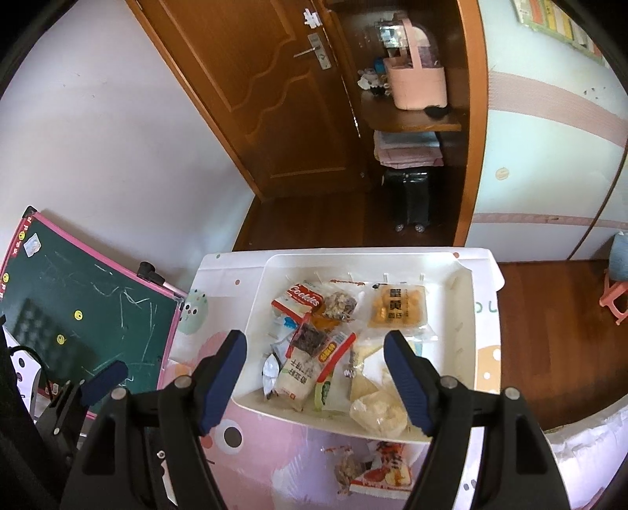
Q1. Compared with the spot at (160, 360), is the spot at (373, 244) closer to the camera?
A) No
B) Yes
A1. A

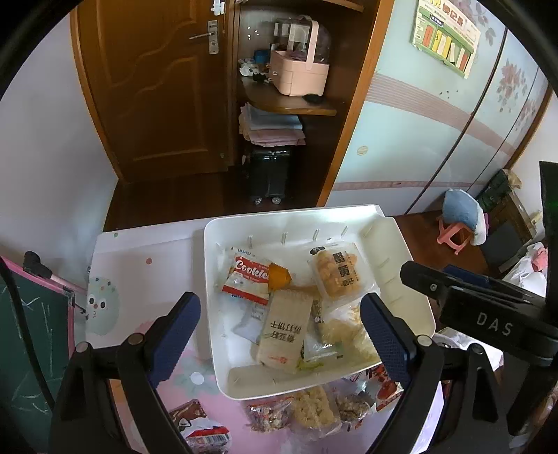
Q2. Compared with the spot at (226, 213), is the spot at (270, 324) closer to the camera?
A) No
B) Yes
A2. B

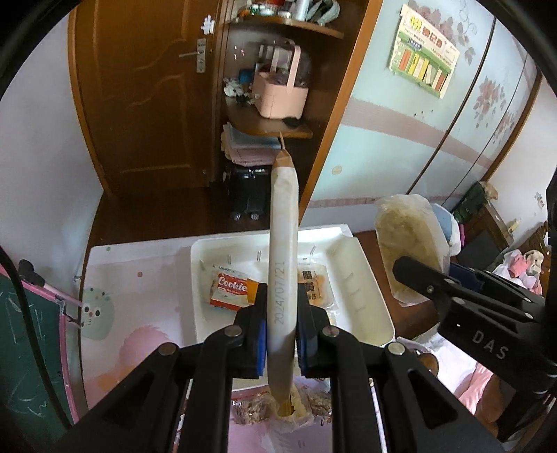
Q3. Compared with the spot at (315, 147), is the spot at (253, 409) closer to the camera?
A) No
B) Yes
A3. B

